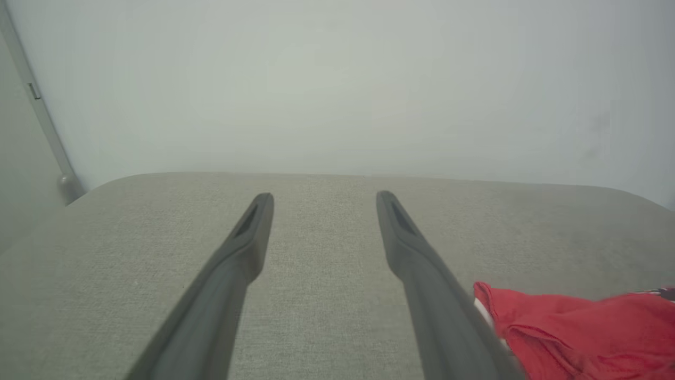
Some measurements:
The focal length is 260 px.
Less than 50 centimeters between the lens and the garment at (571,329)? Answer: yes
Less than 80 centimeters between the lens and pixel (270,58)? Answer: yes
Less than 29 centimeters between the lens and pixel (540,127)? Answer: no
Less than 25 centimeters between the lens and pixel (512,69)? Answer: no
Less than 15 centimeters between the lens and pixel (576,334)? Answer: no
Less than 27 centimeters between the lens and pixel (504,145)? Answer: no
